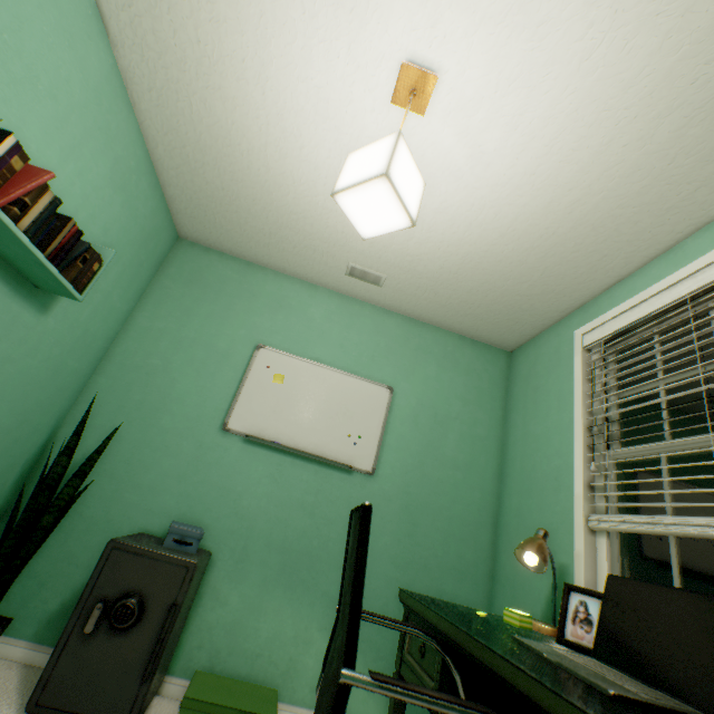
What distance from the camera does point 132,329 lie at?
2.34m

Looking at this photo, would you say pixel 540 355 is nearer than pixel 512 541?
No

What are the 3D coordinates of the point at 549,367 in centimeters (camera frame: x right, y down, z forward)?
(127, 7, 235)

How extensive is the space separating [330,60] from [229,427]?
6.33 ft

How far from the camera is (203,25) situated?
4.58ft

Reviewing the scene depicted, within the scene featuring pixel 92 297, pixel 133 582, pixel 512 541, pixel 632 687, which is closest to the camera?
pixel 632 687

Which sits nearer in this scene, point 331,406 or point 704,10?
point 704,10

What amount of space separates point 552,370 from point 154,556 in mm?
2408

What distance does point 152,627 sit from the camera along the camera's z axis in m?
1.48

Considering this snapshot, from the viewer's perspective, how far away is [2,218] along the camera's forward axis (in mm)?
1138

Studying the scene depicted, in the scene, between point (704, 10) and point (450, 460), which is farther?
point (450, 460)

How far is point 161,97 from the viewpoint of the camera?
5.63ft

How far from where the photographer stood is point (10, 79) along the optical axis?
3.99 feet

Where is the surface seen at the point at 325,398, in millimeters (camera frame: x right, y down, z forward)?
(-216, 284, 2422)

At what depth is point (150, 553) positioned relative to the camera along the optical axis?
157 cm

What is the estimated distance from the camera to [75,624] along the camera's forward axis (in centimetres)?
144

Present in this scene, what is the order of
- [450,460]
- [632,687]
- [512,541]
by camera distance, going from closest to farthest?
[632,687], [512,541], [450,460]

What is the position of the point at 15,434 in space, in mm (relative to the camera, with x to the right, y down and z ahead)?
(-1667, 378, 1740)

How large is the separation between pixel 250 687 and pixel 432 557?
3.75ft

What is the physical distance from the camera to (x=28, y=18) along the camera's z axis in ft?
3.96

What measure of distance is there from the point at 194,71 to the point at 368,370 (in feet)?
6.13

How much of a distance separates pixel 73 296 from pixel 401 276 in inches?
70.3

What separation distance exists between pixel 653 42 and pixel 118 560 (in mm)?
2740
